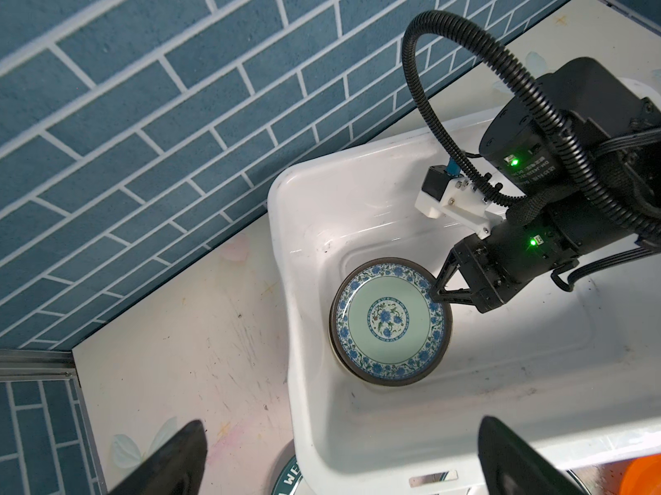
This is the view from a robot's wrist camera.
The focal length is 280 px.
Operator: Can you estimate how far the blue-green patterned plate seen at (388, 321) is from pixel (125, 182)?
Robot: 359 mm
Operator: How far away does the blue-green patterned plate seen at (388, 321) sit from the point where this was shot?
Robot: 365 mm
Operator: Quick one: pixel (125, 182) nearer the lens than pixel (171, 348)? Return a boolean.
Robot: true
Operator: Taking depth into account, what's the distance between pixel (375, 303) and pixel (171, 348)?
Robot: 330 mm
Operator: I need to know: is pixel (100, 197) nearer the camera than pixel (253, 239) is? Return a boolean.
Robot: true
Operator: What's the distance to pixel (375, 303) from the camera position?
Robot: 375 mm
